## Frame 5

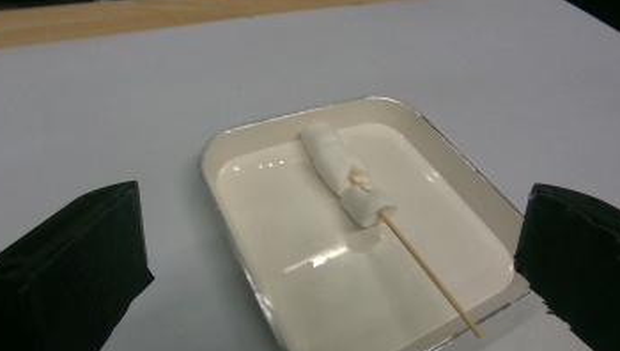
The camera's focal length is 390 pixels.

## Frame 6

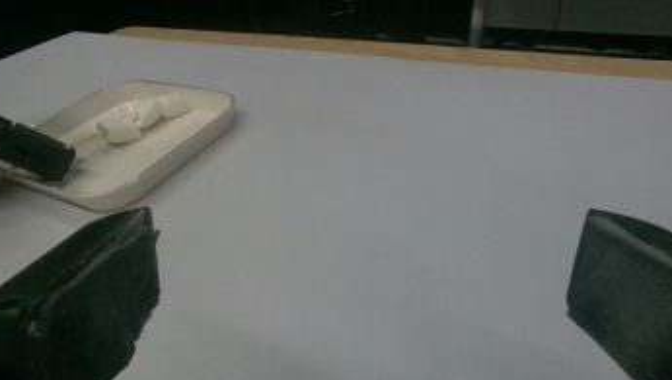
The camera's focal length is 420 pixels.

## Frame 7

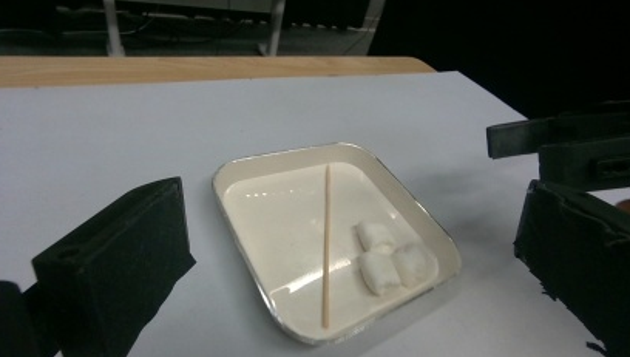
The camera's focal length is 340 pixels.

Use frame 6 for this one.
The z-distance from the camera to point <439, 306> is 0.191 metres.
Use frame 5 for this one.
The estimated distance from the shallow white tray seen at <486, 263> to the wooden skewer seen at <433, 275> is 0.042 metres.
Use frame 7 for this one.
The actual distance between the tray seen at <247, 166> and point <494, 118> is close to 0.397 metres.
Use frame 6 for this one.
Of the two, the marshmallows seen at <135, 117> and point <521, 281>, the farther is the marshmallows seen at <135, 117>.
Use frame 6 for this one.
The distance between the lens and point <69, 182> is 0.295 metres.
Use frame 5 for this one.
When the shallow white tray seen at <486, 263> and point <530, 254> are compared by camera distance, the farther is the shallow white tray seen at <486, 263>.
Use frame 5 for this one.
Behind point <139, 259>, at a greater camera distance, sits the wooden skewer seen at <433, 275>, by 0.102 metres.
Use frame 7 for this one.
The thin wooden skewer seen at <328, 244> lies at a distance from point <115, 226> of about 0.188 metres.
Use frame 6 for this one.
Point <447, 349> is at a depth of 0.174 metres.
